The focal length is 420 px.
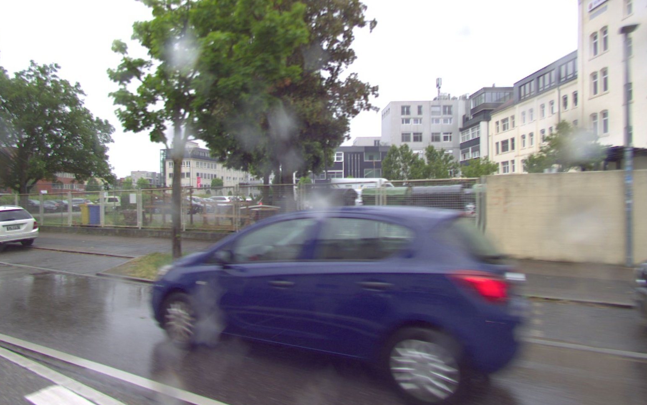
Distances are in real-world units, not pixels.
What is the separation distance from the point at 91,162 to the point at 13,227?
15.5 m

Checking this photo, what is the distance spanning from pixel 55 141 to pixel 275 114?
26.2 metres

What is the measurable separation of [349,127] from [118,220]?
10803 millimetres

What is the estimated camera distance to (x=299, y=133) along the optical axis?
52.8 feet

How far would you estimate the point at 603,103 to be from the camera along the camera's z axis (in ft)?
133

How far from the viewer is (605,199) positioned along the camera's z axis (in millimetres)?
9054

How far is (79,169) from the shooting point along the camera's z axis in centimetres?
2868

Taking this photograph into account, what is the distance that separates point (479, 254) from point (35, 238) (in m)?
14.9

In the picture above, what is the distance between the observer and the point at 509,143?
72.0 metres

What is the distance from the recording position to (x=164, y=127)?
9723 millimetres

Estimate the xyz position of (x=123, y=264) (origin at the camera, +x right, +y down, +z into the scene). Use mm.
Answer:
(-5078, 1527, 10190)

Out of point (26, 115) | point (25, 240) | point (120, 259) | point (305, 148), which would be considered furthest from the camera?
point (26, 115)

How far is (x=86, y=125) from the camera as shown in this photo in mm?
26549

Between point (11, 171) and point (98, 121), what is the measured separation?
7041 millimetres

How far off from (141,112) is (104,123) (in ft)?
84.7

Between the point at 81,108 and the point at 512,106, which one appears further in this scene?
the point at 512,106

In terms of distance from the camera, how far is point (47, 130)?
1040 inches

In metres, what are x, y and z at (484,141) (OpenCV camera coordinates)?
(29.36, -11.05, 79.37)

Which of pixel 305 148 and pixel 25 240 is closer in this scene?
pixel 25 240

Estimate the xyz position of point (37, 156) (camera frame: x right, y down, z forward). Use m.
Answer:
(-19.31, -3.00, 26.58)

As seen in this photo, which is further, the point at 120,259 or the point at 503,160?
the point at 503,160

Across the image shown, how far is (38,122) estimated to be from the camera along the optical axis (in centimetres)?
2408

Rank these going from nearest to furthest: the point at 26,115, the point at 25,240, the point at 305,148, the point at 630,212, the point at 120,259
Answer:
the point at 630,212 → the point at 120,259 → the point at 25,240 → the point at 305,148 → the point at 26,115
